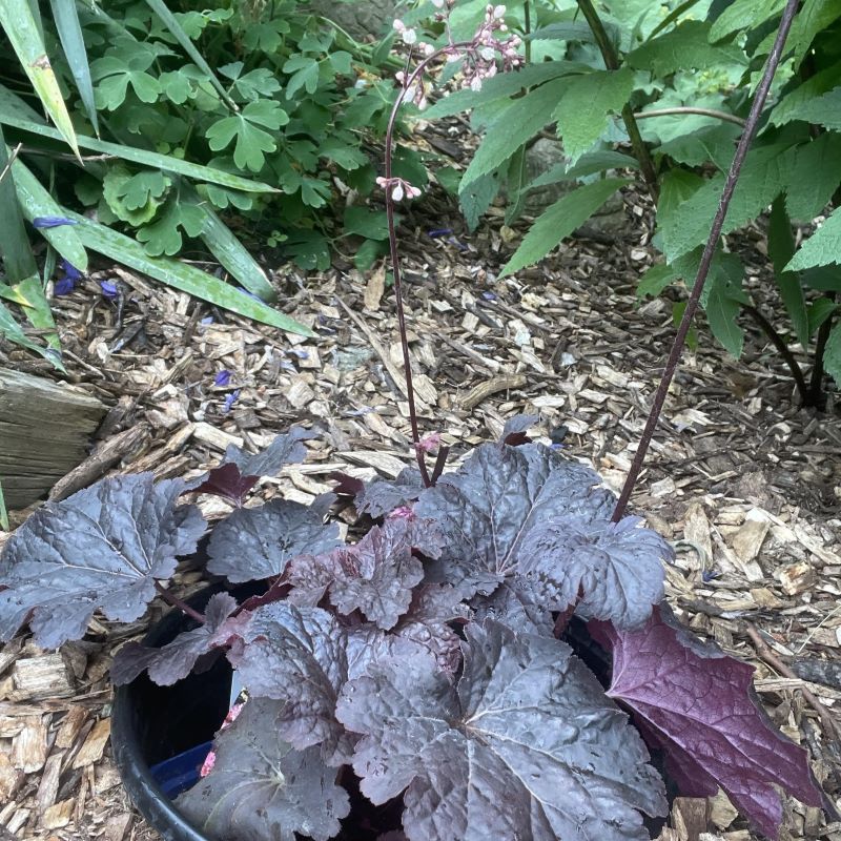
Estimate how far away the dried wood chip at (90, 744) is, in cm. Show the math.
Opposite edges: (108, 719), (81, 768)
True size ≈ 3.3 cm
Size in the image = sqrt((108 - 81)^2 + (768 - 719)^2) = 56 px
Focal length ≈ 880 px
Depth = focal length * true size / size in the image = 880 * 3.3 / 56 = 51.9 cm
